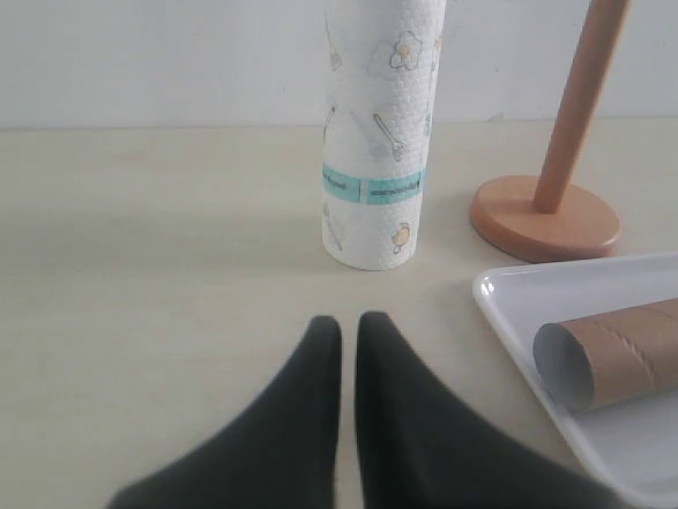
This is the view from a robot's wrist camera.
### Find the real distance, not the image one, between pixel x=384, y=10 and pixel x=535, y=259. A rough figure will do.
9 in.

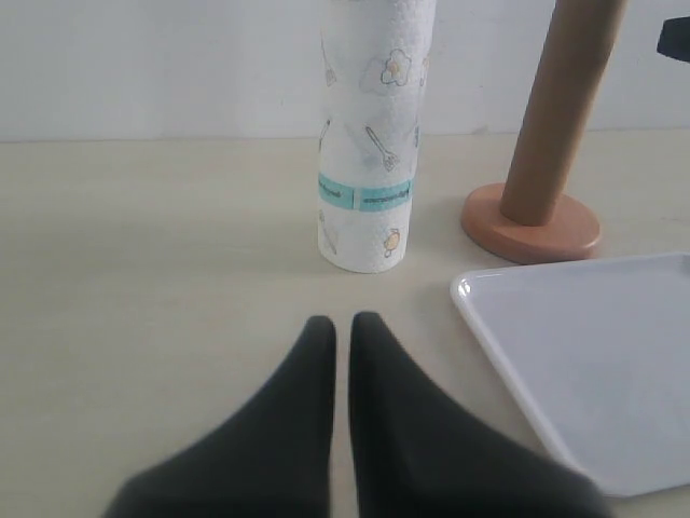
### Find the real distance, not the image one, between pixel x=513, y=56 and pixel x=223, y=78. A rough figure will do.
14 in.

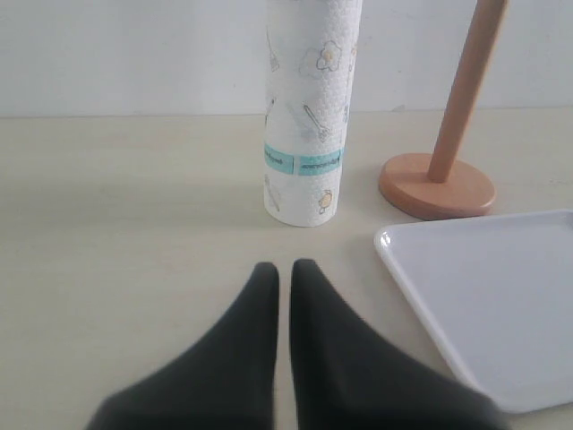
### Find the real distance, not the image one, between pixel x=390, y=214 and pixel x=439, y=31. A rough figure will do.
14 in.

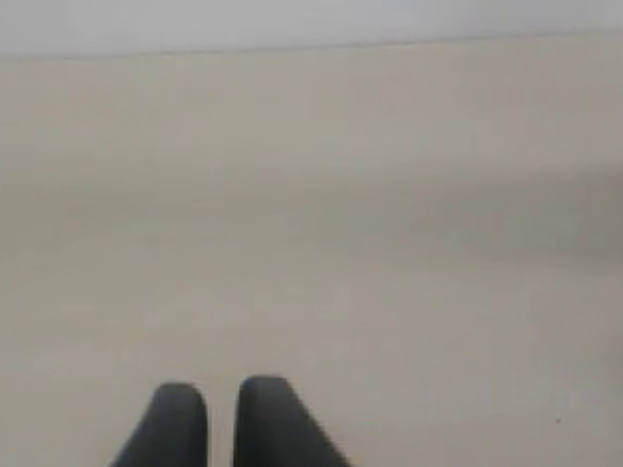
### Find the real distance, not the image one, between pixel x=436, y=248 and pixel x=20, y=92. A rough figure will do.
12 in.

